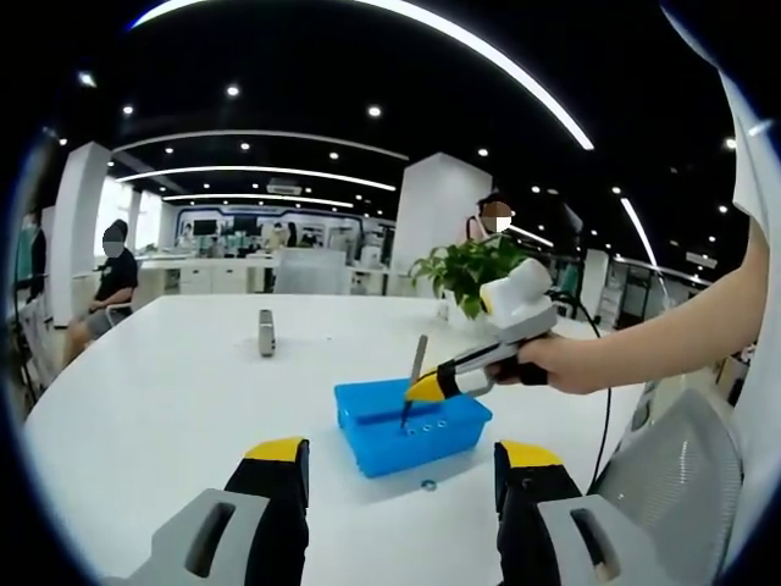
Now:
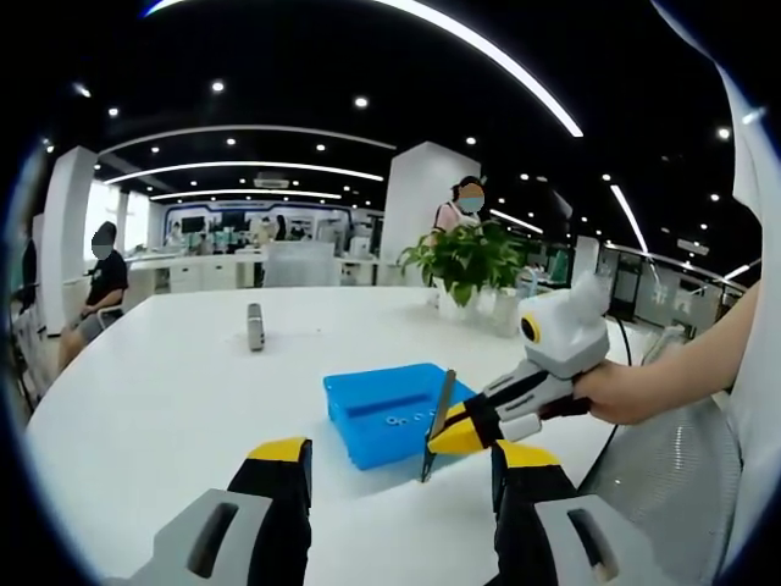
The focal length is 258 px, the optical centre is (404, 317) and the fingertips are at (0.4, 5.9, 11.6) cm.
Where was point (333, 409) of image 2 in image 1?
[343, 417]
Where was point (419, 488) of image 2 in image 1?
[426, 496]
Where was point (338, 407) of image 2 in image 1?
[348, 415]
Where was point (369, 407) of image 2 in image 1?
[378, 416]
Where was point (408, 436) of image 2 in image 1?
[416, 446]
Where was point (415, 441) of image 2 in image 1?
[423, 450]
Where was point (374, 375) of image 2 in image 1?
[384, 385]
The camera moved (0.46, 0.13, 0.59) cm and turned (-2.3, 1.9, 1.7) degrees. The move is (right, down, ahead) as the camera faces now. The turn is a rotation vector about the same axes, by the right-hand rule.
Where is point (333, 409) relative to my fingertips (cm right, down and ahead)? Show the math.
Match in image 1: (343, 417)
Lens distortion: small
With the camera's turn undone = (343, 417) rotated by (2.3, -1.9, -1.7) degrees = (338, 408)
Shift in x = 338 − 333 = 5 px, too small to triangulate
Depth by eye ≈ 26.7 cm
Right of the camera ≈ -7.9 cm
Down from the camera ≈ 10.3 cm
From the fingertips = (right, down, depth) − fingertips = (-7.9, 10.3, 26.7) − (0.4, 5.9, 11.6) = (-8.3, 4.4, 15.1) cm
Between the fingers? no
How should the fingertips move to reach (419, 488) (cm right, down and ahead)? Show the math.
Match in image 1: (426, 496)
Lens distortion: too large to triangulate
Depth by eye ≈ 21.3 cm
Right of the camera ≈ 1.5 cm
Down from the camera ≈ 16.9 cm
From the fingertips = (right, down, depth) − fingertips = (1.5, 16.9, 21.3) − (0.4, 5.9, 11.6) = (1.1, 11.0, 9.7) cm
Between the fingers? no
